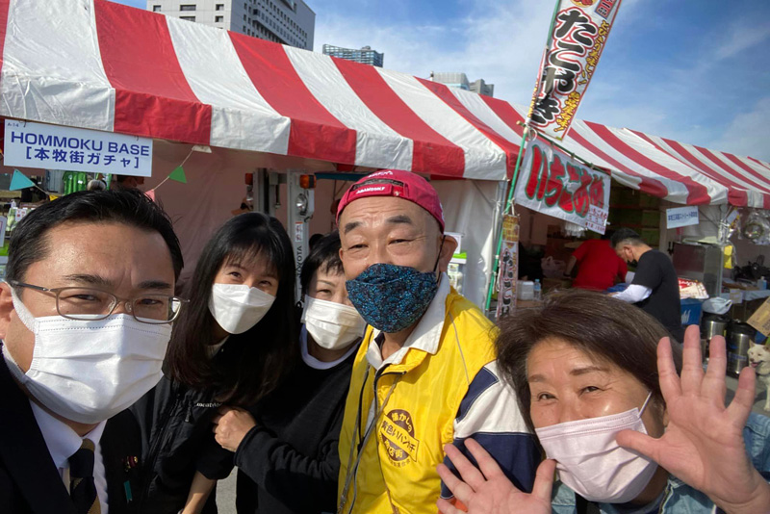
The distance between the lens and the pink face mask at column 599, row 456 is 45.7 cm.
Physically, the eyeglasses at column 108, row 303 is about 14.8 cm in length.
